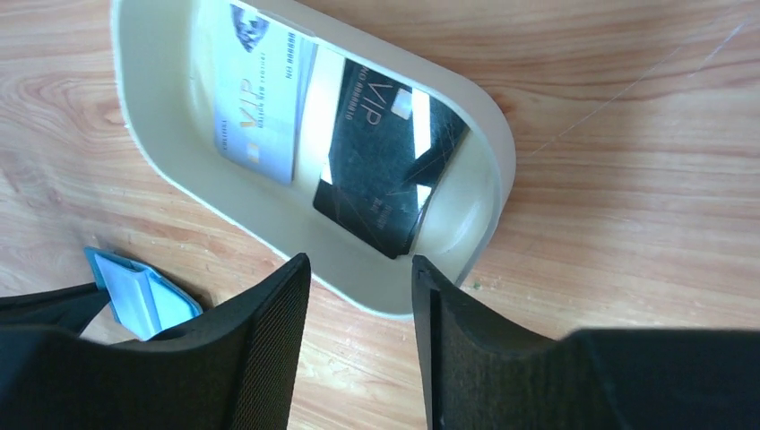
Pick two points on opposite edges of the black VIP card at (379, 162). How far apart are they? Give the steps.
Physical size ≈ 5.3 cm
Edges: (333, 140), (434, 188)
Apparent size = sqrt((434 - 333)^2 + (188 - 140)^2) = 112 px
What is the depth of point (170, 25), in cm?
19.1
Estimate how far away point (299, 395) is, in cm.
31.7
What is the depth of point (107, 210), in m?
0.341
